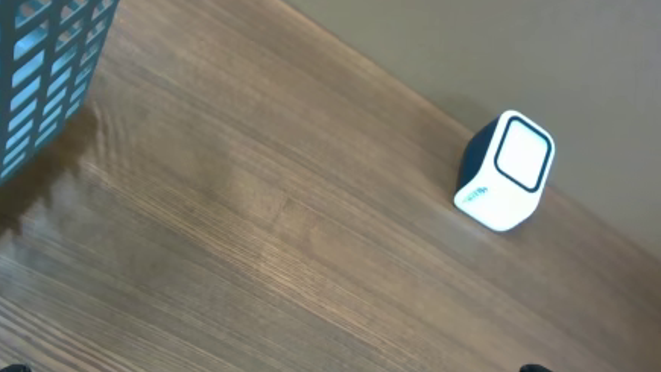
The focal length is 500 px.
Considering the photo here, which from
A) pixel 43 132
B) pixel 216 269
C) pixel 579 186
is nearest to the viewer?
pixel 43 132

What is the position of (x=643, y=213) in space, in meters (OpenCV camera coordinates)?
(0.459, 0.042, 0.772)

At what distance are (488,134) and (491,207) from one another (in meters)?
0.093

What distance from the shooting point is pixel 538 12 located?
60.8 cm

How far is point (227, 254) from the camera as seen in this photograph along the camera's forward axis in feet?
1.459

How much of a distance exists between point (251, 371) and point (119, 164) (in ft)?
0.717

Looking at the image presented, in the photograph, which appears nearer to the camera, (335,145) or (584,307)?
(335,145)

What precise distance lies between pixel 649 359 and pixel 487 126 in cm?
38.3

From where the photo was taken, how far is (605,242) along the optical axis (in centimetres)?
77.4

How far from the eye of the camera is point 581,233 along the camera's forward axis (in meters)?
0.754

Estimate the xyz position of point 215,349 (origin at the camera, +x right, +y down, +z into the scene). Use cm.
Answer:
(-9.6, 13.7, 39.5)

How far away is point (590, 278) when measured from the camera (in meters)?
0.710

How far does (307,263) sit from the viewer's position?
48.5 centimetres

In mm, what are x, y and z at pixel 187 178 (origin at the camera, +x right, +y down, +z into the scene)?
(-137, -7, 463)

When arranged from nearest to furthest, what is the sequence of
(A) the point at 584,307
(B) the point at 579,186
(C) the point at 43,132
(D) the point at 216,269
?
(C) the point at 43,132
(D) the point at 216,269
(A) the point at 584,307
(B) the point at 579,186

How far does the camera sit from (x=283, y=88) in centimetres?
59.0

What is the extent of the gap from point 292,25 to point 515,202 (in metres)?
0.360

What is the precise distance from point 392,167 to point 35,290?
0.415 metres

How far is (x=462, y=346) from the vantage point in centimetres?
53.3

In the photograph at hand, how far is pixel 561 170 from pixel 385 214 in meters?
0.334

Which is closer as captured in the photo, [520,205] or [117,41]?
[117,41]

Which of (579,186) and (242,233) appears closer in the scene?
(242,233)

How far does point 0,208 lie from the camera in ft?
1.188
